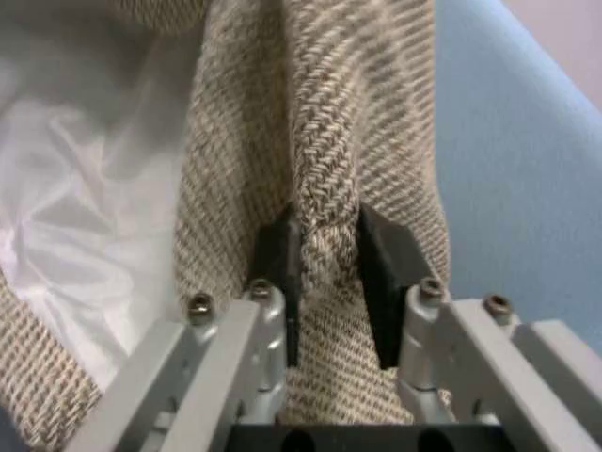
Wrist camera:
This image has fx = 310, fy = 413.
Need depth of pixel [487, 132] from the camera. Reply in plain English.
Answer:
Pixel [487, 132] has a depth from the camera of 47.3 centimetres.
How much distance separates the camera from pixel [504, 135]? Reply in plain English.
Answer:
Pixel [504, 135] appears at a camera distance of 46.6 centimetres.
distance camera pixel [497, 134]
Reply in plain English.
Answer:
Pixel [497, 134] appears at a camera distance of 46.9 centimetres.
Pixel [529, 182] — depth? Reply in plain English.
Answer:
Pixel [529, 182] lies at roughly 46.6 centimetres from the camera.
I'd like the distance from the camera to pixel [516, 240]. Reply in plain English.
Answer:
From where the picture was taken, pixel [516, 240] is about 48.6 centimetres away.
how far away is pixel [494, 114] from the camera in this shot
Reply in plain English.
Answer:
Looking through the camera, pixel [494, 114] is about 46.5 centimetres away.
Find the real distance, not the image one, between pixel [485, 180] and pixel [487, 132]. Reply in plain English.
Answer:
The direct distance between pixel [485, 180] and pixel [487, 132] works out to 5.6 centimetres.
